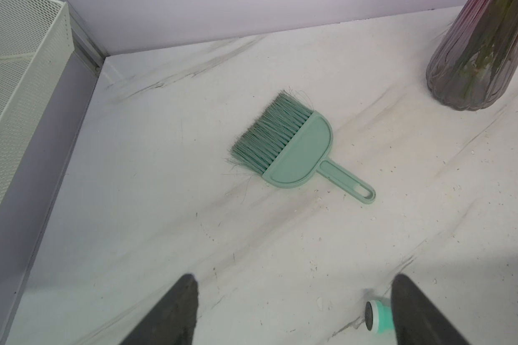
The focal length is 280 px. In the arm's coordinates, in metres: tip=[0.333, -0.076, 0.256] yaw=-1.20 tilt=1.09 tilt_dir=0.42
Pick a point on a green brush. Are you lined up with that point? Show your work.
Green brush: at (282, 148)
Spot straight below the gripper: (319, 328)
Error right in the picture: about -0.041 m
Error up in the picture: about 0.194 m
Picture right, in the arm's axes = (cos(yaw), sin(yaw)) = (cos(-1.20), sin(-1.20)) = (0.362, -0.932)
Picture up, in the arm's axes = (-sin(yaw), cos(yaw)) = (0.932, 0.362)
Move = error right * picture right + error up * picture up = -0.041 * (0.362, -0.932) + 0.194 * (0.932, 0.362) = (0.166, 0.108) m
Goal = tip + move = (0.333, -0.076) + (0.166, 0.108) = (0.499, 0.032) m
Distance to move = sqrt(0.166^2 + 0.108^2) = 0.198 m
Lined up (within 0.02 m)? 0.198 >= 0.02, so no
